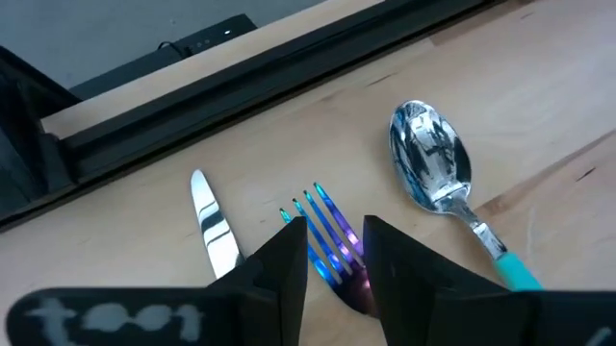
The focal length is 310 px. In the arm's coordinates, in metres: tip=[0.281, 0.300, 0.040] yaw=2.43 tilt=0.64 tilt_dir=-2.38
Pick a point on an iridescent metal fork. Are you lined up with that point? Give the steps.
Iridescent metal fork: at (335, 238)
Going straight down, the gripper lands at: (324, 240)
Gap right in the picture: about 0.004 m
Gap up in the picture: about 0.001 m
Picture right, in the arm's axes = (cos(yaw), sin(yaw)) = (cos(2.43), sin(2.43)) = (-0.757, 0.653)
Picture up, in the arm's axes = (-sin(yaw), cos(yaw)) = (-0.653, -0.757)
Move = gap right * picture right + gap up * picture up = 0.004 * (-0.757, 0.653) + 0.001 * (-0.653, -0.757) = (-0.004, 0.002) m
New position = tip + move = (0.281, 0.300) + (-0.004, 0.002) = (0.277, 0.302) m
Length of the move = sqrt((-0.004)^2 + 0.002^2) = 0.004 m
Lined up (within 0.02 m)? 0.004 < 0.02, so yes
